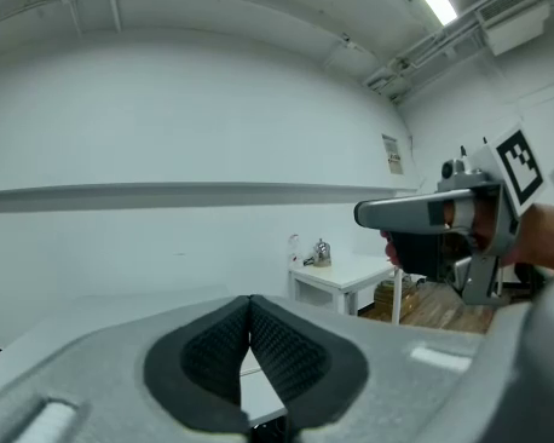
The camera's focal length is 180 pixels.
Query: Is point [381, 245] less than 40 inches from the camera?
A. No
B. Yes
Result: A
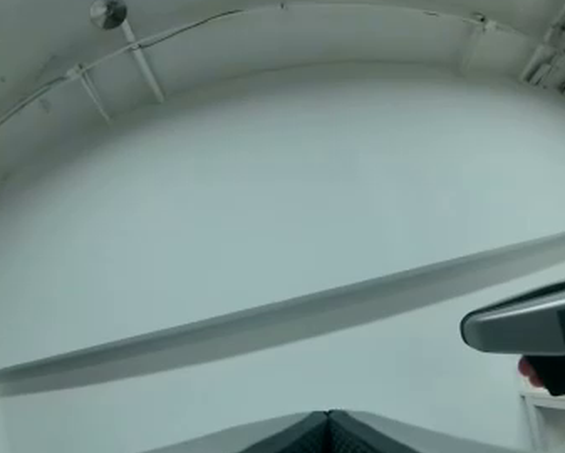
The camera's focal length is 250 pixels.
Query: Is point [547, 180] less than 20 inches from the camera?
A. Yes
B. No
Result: B
